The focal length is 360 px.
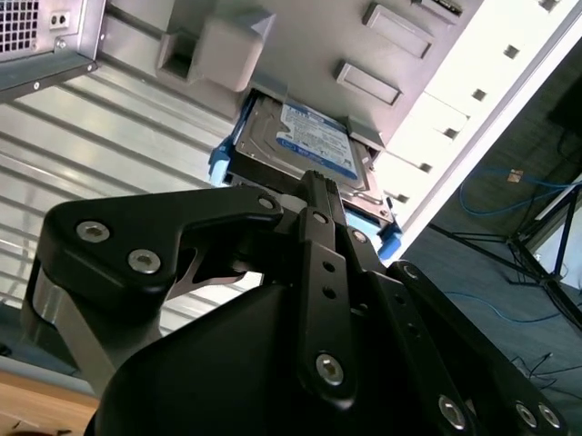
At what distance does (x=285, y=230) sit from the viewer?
4.52 inches

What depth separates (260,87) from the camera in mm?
281

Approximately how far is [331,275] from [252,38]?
132mm

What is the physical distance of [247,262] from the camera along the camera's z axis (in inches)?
4.34

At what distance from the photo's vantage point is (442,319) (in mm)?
103

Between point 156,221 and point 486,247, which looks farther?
point 486,247

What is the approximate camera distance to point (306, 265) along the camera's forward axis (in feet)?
0.297

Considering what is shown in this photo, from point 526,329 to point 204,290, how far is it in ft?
5.712

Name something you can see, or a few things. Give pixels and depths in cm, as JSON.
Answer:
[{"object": "disk", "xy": [309, 141], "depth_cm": 24.8}]

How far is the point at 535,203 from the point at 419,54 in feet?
4.195

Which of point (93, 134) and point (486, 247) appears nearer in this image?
point (93, 134)

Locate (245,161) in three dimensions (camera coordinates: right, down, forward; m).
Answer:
(-0.024, -0.029, 0.193)

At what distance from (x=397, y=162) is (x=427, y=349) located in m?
0.300

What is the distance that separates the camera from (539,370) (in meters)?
1.794

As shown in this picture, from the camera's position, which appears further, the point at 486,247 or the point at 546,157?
the point at 486,247

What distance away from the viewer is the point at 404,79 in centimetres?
30.7

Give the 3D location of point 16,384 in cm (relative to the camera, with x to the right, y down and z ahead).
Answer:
(-61.0, 37.6, 79.5)

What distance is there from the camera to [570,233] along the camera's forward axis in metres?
1.210
